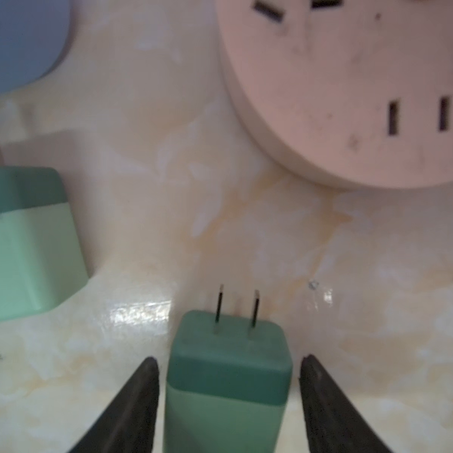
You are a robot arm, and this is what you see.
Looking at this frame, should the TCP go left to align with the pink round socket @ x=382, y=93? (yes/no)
no
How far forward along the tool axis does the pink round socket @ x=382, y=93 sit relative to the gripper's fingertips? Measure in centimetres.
About 0.9 cm along the axis.
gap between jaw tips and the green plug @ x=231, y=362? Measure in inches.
Roughly 0.7 in.
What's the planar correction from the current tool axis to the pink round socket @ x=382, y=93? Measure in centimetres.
Shift 4.0 cm to the right and 8.7 cm up.
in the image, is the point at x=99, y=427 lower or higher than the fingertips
The point at x=99, y=427 is lower in the image.
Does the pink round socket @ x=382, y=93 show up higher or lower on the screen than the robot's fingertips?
The pink round socket @ x=382, y=93 is higher in the shot.
